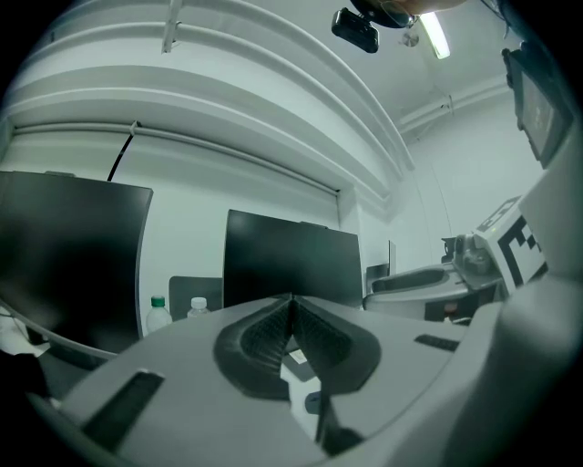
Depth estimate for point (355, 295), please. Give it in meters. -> 0.487
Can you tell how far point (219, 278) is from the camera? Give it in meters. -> 0.413
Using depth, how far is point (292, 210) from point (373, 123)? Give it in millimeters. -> 2081
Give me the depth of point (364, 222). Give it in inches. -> 50.1
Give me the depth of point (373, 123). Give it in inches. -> 64.4
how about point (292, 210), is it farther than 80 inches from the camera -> No.
